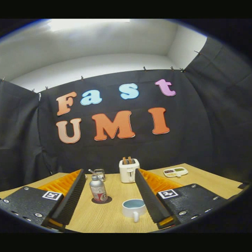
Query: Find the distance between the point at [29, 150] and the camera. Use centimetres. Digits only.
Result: 101.6
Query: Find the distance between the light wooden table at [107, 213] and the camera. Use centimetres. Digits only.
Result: 34.3
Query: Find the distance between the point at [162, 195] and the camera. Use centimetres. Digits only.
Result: 7.2
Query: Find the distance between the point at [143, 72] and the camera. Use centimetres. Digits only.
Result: 110.2
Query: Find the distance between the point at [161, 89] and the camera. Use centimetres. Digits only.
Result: 106.1
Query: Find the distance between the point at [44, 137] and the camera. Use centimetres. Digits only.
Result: 121.3
